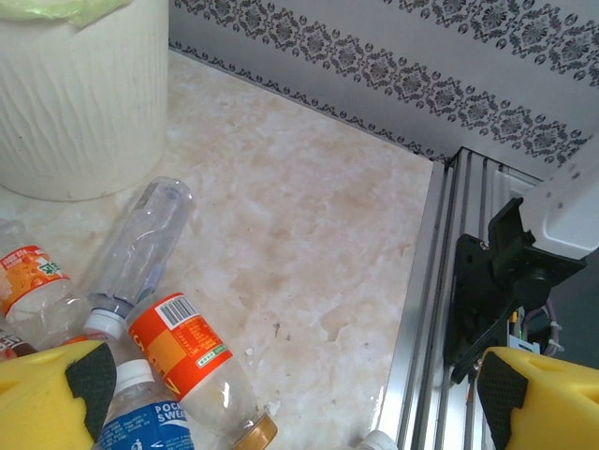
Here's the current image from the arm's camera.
Of the surface at (271, 97) and the surface at (326, 212), which one is farther from the camera? Reply in plain English.
It would be the surface at (271, 97).
Of the surface at (284, 169) and the surface at (246, 85), which one is farther from the camera? Reply in plain English.
It would be the surface at (246, 85).
Of the surface at (218, 88) and the surface at (30, 277), which one is farther from the camera? Reply in plain English.
It would be the surface at (218, 88).
how far away is the surface at (523, 95) from the camera in this shot
A rough figure will do. Reply in plain English.
The depth is 57 cm.
